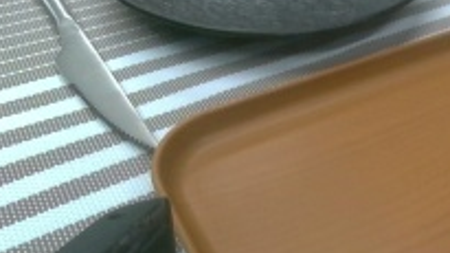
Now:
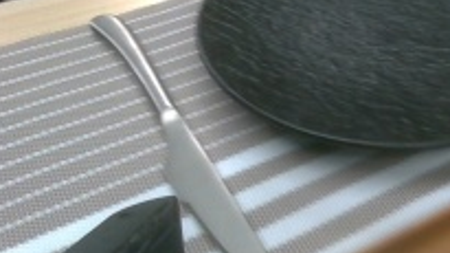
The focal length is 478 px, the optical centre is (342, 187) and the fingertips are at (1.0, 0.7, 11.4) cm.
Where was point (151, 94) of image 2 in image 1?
[52, 11]
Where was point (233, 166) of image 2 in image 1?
[123, 62]
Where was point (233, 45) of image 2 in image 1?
out of view
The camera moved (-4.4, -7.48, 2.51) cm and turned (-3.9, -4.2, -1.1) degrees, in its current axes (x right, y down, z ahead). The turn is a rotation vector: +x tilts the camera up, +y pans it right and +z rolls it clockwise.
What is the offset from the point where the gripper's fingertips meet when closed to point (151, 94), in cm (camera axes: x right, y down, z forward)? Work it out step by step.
Same point in image 1: (52, 11)
Lens distortion: small
Corrected for the turn = (52, 11) rotated by (3.9, 4.2, 1.1) degrees = (94, -24)
Disparity in y = -24 - 94 = -118 px
Pixels from centre = -24 - 187 = -211 px
Depth = (focal length × move down - pixels from centre × move ahead) / disparity = (478 × (-7.48) - (-211) × 2.51) / (-118) = (-3575.44 - (-529.61)) / (-118) = -3045.83 / (-118) = 25.8 cm
Right of the camera = (x - centre x) × depth / focal length = (151 - 342) × 25.8 / 478 = -10.3 cm
Down from the camera = (y - centre y) × depth / focal length = (94 - 187) × 25.8 / 478 = -5.0 cm
Offset = (right, down, depth) - fingertips = (-10.3, -5.0, 25.8) - (1.0, 0.7, 11.4) = (-11.3, -5.7, 14.4) cm
Is that point where the fingertips would close? no
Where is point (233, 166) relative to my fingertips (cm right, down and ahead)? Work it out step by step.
Same point in image 1: (123, 62)
Lens distortion: small
Corrected for the turn = (123, 62) rotated by (3.9, 4.2, 1.1) degrees = (163, 27)
Disparity in y = 27 - 166 = -139 px
Pixels from centre = 27 - 187 = -160 px
Depth = (focal length × move down - pixels from centre × move ahead) / disparity = (478 × (-7.48) - (-160) × 2.51) / (-139) = (-3575.44 - (-401.6)) / (-139) = -3173.84 / (-139) = 22.8 cm
Right of the camera = (x - centre x) × depth / focal length = (233 - 342) × 22.8 / 478 = -5.2 cm
Down from the camera = (y - centre y) × depth / focal length = (166 - 187) × 22.8 / 478 = -1.0 cm
Offset = (right, down, depth) - fingertips = (-5.2, -1.0, 22.8) - (1.0, 0.7, 11.4) = (-6.2, -1.7, 11.4) cm
Is that point where the fingertips would close? no
